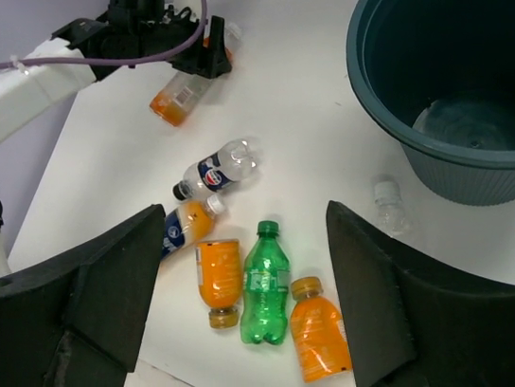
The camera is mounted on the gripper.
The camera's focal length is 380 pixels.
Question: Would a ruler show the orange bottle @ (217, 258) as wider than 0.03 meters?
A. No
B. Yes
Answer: B

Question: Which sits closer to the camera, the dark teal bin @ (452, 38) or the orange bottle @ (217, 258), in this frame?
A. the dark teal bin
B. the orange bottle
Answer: A

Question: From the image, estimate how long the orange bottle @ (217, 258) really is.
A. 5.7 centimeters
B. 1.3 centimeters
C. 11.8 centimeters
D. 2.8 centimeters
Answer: C

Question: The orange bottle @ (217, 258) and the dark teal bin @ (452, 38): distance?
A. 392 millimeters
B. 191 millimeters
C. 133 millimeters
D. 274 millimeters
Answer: A

